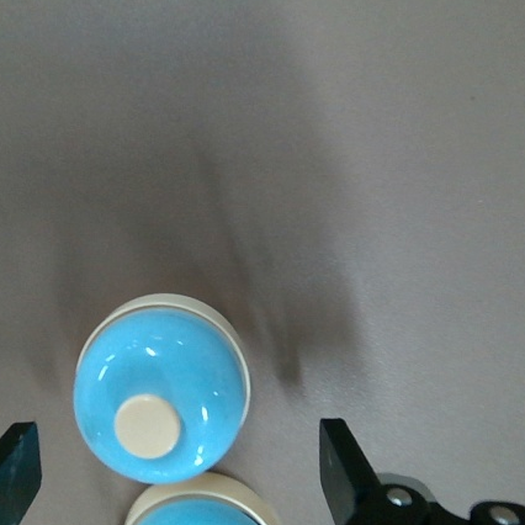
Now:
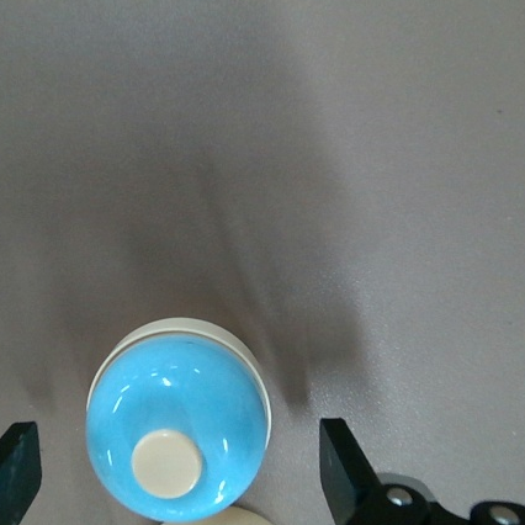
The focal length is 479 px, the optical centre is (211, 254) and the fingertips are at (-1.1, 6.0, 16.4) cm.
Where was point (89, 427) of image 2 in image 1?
[76, 393]
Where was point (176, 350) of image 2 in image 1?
[159, 322]
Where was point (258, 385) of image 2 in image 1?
[237, 357]
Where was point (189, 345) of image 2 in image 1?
[171, 318]
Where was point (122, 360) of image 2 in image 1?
[109, 331]
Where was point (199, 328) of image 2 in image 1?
[183, 303]
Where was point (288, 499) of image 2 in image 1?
[268, 467]
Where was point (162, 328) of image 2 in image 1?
[148, 302]
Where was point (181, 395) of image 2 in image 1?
[163, 364]
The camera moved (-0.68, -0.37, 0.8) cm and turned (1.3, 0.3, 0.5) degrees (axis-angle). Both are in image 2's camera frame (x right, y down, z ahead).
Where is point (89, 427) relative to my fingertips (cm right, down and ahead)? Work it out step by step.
Match in image 1: (76, 393)
Lens distortion: small
With the camera's turn undone = (76, 393) rotated by (-1.3, -0.3, -0.5) degrees = (74, 406)
Shift in y = 406 - 427 = -21 px
Pixels from centre = 406 - 254 = 152 px
Depth = (focal length * move down - pixels from centre * move ahead) / shift = (479 * (-0.37) - 152 * 0.8) / (-21) = (-177.23 - 121.6) / (-21) = -298.83 / (-21) = 14.2 cm
Right of the camera = (x - centre x) * depth / focal length = (89 - 211) * 14.2 / 479 = -3.6 cm
Down from the camera = (y - centre y) * depth / focal length = (427 - 254) * 14.2 / 479 = 5.1 cm
Offset = (right, down, depth) - fingertips = (-3.6, 5.1, 14.2) - (-1.1, 6.0, 16.4) = (-2.5, -0.9, -2.2) cm
Between the fingers? maybe
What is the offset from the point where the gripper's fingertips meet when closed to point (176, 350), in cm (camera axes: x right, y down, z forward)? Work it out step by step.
Match in image 1: (159, 322)
Lens distortion: small
With the camera's turn undone = (159, 322) rotated by (-1.3, -0.3, -0.5) degrees = (157, 334)
Shift in x = 157 - 176 = -19 px
Pixels from centre = 157 - 211 = -54 px
Depth = (focal length * move right - pixels from centre * move ahead) / shift = (479 * (-0.68) - (-54) * 0.8) / (-19) = (-325.72 - (-43.2)) / (-19) = -282.52 / (-19) = 14.9 cm
Right of the camera = (x - centre x) * depth / focal length = (176 - 211) * 14.9 / 479 = -1.1 cm
Down from the camera = (y - centre y) * depth / focal length = (350 - 254) * 14.9 / 479 = 3.0 cm
Offset = (right, down, depth) - fingertips = (-1.1, 3.0, 14.9) - (-1.1, 6.0, 16.4) = (0.0, -3.0, -1.5) cm
Between the fingers? no
